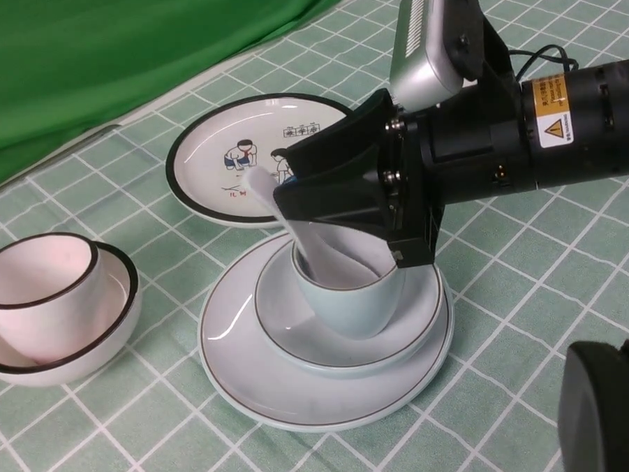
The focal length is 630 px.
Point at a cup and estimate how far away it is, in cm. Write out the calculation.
Position in the image: (38, 282)
Opposite edges: (19, 241), (74, 352)
Size in the image = √((74 − 19)² + (352 − 241)²) = 124 px
True size ≈ 8.6 cm
Depth = focal length × true size / size in the image = 630 × 8.6 / 124 = 43.7 cm
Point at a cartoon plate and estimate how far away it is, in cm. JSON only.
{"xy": [242, 135], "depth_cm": 62.6}
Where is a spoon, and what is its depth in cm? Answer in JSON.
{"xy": [338, 271], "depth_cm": 41.1}
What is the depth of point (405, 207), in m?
0.316
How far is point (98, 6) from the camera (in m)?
0.612
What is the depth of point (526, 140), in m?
0.309
